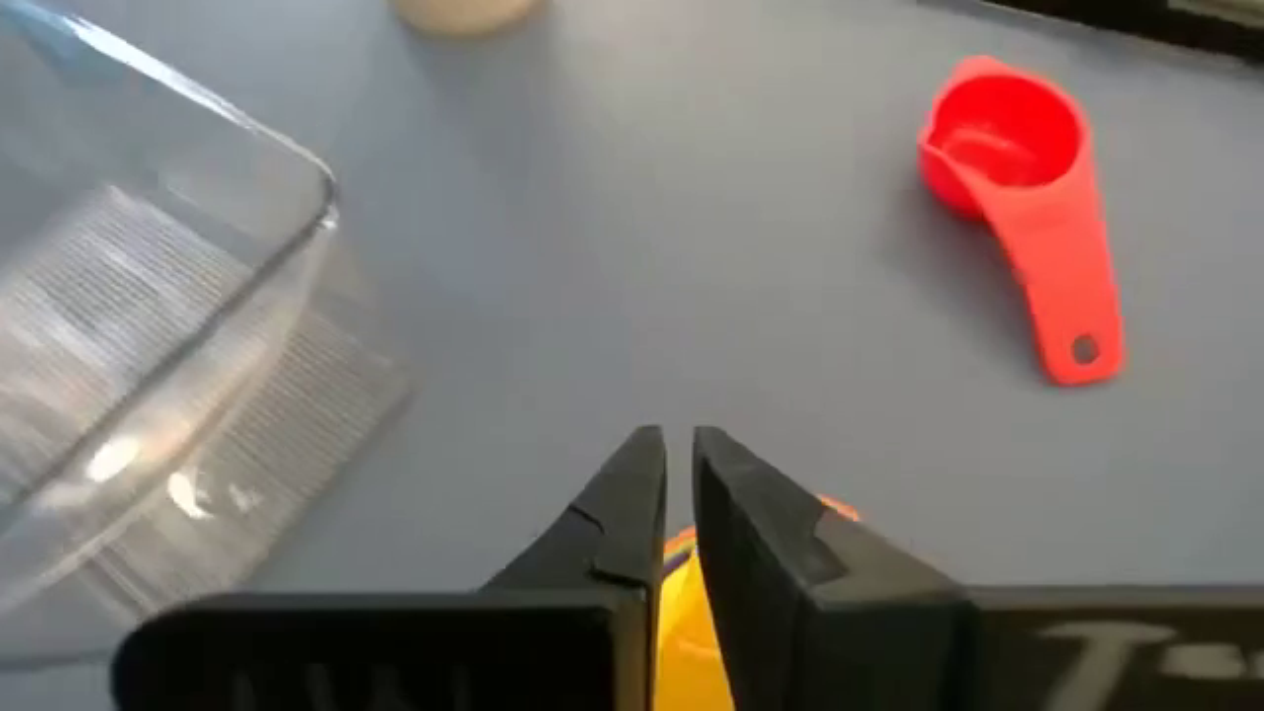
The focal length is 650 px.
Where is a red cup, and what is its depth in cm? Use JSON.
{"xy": [1002, 139], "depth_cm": 27.4}
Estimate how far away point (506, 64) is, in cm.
36.3
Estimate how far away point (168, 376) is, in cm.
28.2
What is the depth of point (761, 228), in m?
0.295
